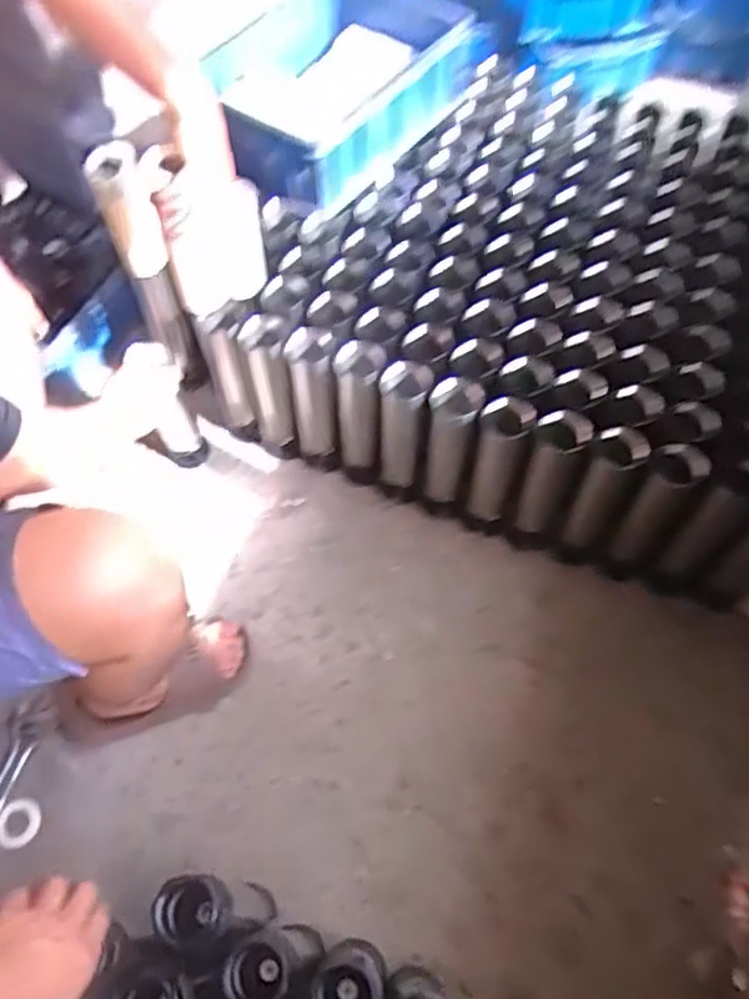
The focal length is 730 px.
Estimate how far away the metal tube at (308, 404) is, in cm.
117.8
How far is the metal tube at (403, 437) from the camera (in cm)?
115.3
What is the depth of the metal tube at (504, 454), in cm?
110.1
